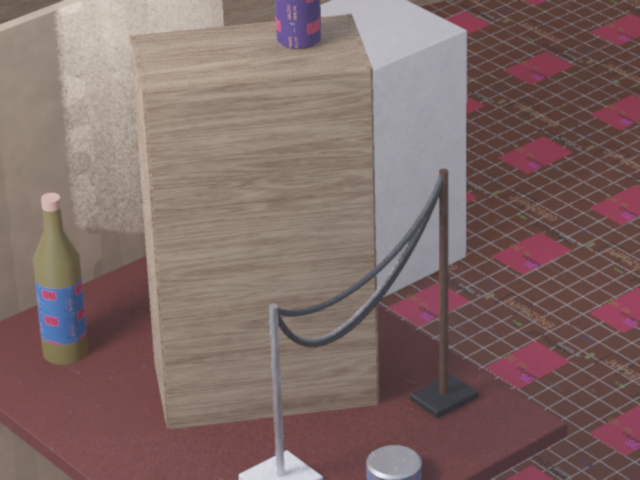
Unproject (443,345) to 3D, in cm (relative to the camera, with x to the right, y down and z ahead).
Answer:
(19.6, 16.8, 408.0)

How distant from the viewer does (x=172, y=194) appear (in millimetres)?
3870

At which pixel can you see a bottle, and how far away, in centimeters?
(59, 290), 418.1 centimeters

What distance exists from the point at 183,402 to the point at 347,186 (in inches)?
17.98

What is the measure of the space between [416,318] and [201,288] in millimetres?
1589

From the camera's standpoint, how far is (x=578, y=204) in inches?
231.59

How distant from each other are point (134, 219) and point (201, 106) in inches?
29.40

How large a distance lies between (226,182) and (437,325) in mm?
1675

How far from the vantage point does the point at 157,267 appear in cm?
393.8

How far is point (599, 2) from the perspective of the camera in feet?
22.11

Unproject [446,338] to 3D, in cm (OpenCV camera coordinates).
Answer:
(20.1, 15.6, 407.4)

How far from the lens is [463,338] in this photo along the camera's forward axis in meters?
5.44

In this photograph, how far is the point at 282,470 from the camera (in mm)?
3952

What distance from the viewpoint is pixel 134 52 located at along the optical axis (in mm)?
3880

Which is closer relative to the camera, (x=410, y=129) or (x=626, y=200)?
(x=410, y=129)

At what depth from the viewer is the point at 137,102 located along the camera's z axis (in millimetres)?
3925

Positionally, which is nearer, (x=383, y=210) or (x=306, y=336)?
(x=306, y=336)

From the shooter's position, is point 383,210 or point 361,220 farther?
point 383,210
